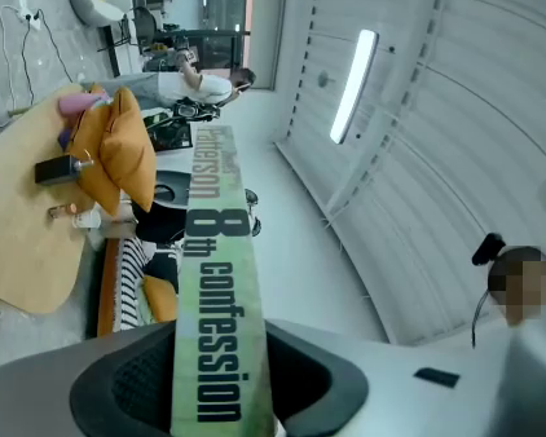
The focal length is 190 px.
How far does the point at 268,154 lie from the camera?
12.291ft

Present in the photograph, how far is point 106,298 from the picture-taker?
3.067ft

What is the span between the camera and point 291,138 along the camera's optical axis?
3.812 m

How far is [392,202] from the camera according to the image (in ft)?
6.820

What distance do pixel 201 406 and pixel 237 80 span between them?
210.5 cm

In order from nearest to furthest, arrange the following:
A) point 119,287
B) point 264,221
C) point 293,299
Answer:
1. point 119,287
2. point 293,299
3. point 264,221

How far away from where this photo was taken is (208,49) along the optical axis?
8.154 ft

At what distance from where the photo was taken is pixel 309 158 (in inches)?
133.02

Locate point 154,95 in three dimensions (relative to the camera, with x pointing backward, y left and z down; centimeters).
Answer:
(-129.9, 92.7, -108.0)

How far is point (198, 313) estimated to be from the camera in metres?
0.080

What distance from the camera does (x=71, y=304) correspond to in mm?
745

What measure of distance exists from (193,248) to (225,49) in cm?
376.9

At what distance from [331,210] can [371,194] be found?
1.891 feet

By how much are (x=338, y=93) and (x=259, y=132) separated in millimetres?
1628

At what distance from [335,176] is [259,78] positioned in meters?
2.153

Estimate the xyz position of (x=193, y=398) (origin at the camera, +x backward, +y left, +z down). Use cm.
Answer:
(-5.5, 2.7, 7.2)

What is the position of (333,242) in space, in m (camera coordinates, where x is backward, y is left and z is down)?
(-2.683, -0.814, 0.313)

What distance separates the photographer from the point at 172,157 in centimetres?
295.7

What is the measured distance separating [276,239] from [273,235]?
0.065 meters

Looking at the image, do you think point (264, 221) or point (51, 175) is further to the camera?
point (264, 221)

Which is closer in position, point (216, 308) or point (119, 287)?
point (216, 308)

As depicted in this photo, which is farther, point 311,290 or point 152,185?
point 311,290

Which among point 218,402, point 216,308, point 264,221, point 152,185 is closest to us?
point 218,402
